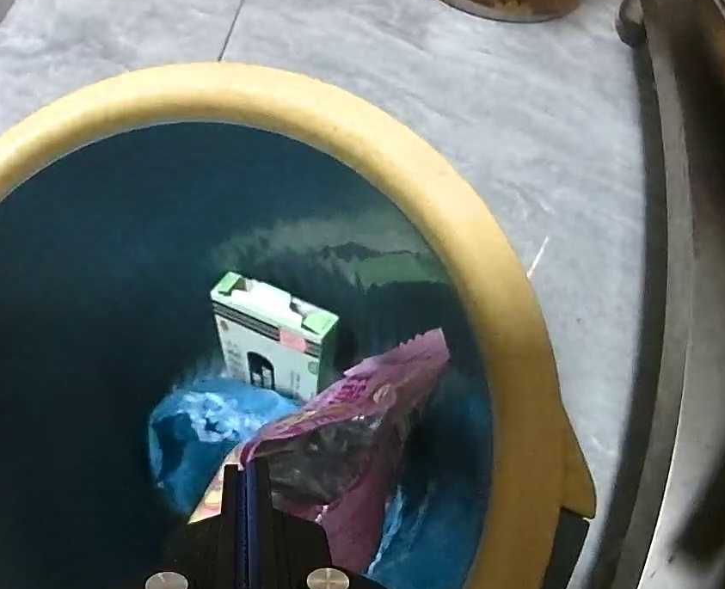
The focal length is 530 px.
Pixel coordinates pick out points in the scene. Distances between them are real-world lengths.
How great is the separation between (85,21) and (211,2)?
0.618ft

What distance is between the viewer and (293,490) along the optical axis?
11.8cm

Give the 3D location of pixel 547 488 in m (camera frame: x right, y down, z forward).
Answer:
(0.045, 0.044, 0.114)

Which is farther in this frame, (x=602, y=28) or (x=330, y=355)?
(x=602, y=28)

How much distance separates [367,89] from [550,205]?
0.626 ft

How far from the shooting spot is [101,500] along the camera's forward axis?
26.5cm

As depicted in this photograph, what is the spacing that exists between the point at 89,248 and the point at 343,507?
174 mm

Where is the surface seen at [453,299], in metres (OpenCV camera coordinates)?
(0.026, 0.001, 0.150)

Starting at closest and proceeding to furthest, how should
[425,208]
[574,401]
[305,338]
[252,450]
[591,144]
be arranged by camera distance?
1. [252,450]
2. [425,208]
3. [305,338]
4. [574,401]
5. [591,144]

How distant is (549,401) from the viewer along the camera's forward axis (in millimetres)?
121

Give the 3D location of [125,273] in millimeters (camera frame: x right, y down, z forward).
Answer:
(-118, -13, 248)

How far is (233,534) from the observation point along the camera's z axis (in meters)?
0.088

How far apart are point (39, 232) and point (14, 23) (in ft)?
2.198

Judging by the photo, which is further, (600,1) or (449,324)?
(600,1)

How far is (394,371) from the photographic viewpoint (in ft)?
0.460

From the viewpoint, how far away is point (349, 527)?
123 millimetres

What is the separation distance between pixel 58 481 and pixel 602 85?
0.531 meters

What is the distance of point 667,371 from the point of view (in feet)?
0.915

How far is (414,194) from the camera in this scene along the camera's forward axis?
0.146 meters

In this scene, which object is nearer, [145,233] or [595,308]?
[145,233]

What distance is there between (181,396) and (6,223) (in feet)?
0.497

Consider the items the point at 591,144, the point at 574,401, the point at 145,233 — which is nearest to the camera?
the point at 145,233

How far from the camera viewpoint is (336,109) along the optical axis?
15.4 centimetres
